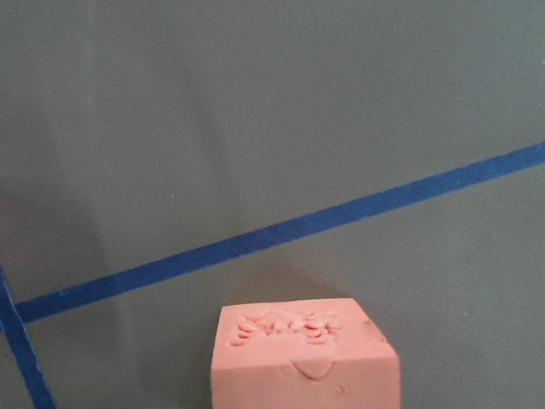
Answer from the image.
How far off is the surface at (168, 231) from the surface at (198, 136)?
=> approx. 2 inches
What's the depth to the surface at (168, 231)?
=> approx. 7 inches
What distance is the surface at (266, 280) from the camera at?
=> approx. 7 inches
